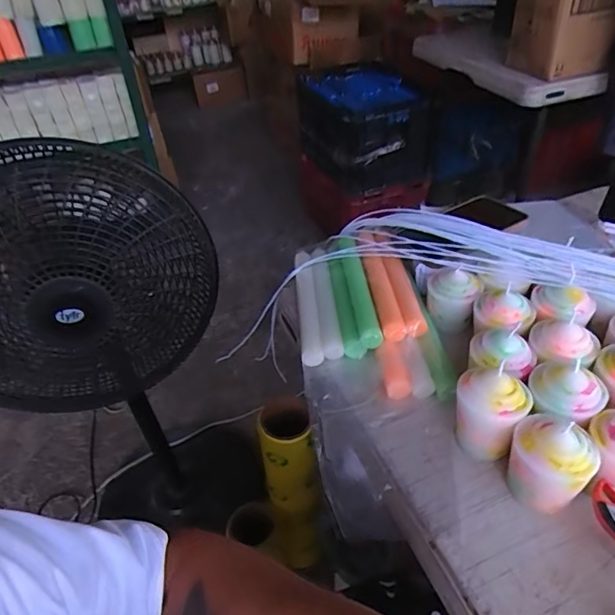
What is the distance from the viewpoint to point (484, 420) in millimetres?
379

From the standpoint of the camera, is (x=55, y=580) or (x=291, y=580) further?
(x=291, y=580)

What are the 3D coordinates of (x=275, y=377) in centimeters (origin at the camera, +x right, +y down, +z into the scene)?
(-9.1, 20.1, 139.1)

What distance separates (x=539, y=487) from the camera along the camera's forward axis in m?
0.36

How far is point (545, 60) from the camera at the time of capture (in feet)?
3.75

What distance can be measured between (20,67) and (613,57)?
1.68m

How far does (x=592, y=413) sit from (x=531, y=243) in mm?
199

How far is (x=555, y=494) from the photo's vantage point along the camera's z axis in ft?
1.16

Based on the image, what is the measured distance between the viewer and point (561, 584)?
33.5 cm

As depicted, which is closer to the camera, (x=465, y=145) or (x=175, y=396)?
(x=175, y=396)

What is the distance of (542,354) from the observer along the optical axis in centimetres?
43.0

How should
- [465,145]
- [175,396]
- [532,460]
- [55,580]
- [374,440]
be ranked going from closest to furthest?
[55,580], [532,460], [374,440], [175,396], [465,145]

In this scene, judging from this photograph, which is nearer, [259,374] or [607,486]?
[607,486]

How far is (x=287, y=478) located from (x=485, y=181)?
58.07 inches

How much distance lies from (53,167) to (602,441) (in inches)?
27.54

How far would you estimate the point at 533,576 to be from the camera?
1.116ft

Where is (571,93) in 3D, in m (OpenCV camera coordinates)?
(0.649, -0.527, 1.190)

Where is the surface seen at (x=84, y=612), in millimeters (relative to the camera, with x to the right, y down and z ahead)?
(-109, 149, 236)

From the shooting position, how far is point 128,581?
27.7 cm

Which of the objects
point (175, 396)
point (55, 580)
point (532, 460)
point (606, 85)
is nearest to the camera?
point (55, 580)

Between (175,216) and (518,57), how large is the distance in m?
1.01

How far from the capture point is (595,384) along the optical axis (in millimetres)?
385

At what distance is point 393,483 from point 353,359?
13.8 centimetres
